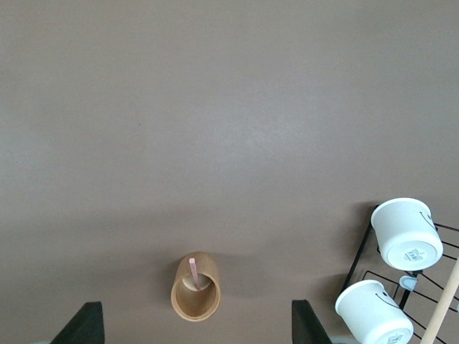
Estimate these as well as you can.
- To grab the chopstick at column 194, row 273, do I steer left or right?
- From what I can see, left.
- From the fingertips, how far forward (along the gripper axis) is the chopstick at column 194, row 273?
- Still 13.2 in.
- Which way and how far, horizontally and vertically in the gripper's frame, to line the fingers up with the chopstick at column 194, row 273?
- The gripper should go 1.1 in left and 4.6 in down.
